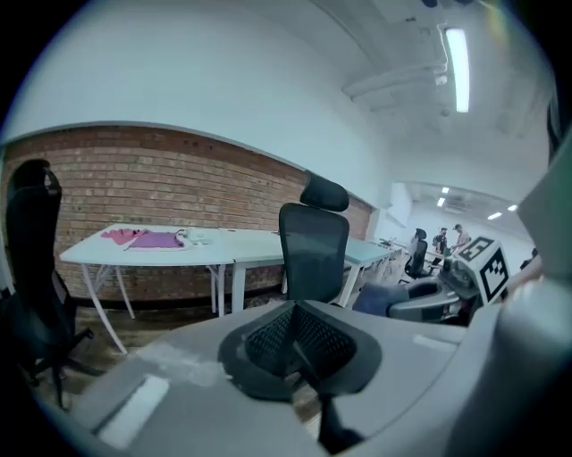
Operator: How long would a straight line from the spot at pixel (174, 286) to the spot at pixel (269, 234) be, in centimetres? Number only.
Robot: 93.3
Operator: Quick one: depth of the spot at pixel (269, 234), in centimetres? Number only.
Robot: 112.7
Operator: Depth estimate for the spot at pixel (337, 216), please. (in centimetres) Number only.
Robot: 75.4
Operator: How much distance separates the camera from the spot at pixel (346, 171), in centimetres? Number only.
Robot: 159.2
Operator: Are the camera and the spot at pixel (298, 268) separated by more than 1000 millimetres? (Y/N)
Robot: N.
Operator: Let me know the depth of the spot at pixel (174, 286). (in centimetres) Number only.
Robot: 87.5
